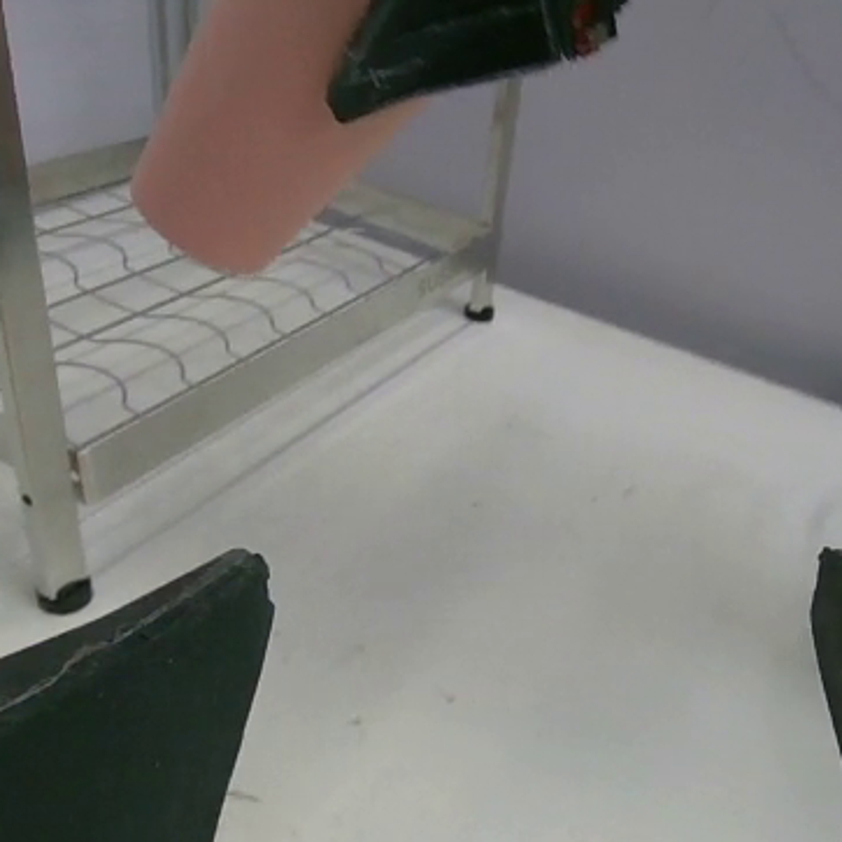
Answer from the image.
Operator: Sideways move to line up with the rack at (12, 301), please.
A: right 7.9 in B: left 7.9 in
Robot: B
Operator: How far in front of the end effector tip, along its axis, is the rack at (12, 301)?
A: 10.5 in B: 6.9 in C: 3.0 in D: 4.6 in
Robot: B
